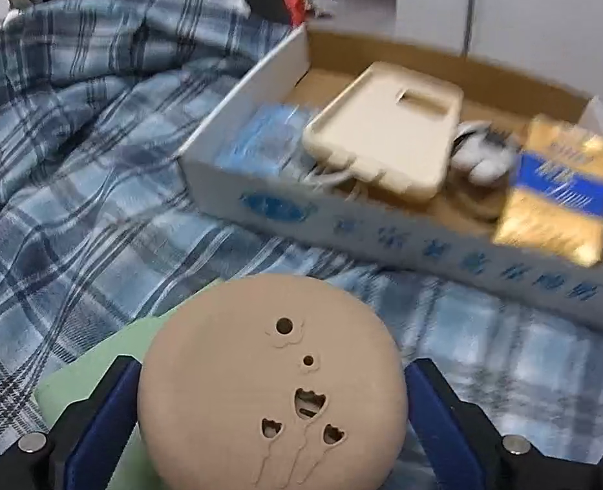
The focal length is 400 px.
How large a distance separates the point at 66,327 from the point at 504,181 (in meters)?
0.238

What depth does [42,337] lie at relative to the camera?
0.157 m

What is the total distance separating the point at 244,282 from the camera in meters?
0.124

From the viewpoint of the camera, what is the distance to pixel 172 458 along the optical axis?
0.090 meters

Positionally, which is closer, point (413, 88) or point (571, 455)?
point (571, 455)

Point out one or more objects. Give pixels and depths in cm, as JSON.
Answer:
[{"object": "tan round puff", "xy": [272, 406], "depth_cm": 10.3}]

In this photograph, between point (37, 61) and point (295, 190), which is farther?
point (37, 61)

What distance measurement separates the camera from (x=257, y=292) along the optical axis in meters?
0.122

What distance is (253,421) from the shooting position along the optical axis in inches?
3.92

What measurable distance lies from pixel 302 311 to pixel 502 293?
10.0cm

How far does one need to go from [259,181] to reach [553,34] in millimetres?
1290

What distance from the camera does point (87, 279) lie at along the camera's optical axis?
0.535 feet

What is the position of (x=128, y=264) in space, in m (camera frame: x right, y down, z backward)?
(-0.081, 0.009, -0.175)

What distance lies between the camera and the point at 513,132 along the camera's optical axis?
0.256 m

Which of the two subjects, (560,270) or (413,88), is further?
(413,88)

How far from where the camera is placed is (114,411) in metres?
0.087

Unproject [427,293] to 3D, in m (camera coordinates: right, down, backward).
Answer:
(0.056, 0.021, -0.168)

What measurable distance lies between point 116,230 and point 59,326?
5.5 centimetres
